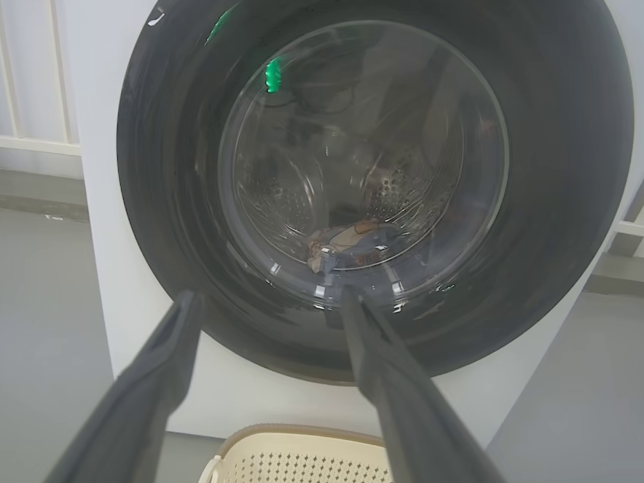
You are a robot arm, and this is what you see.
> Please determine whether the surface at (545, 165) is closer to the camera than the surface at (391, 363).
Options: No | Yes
No
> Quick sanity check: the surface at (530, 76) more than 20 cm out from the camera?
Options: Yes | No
Yes
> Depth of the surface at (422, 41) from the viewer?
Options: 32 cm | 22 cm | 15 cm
32 cm
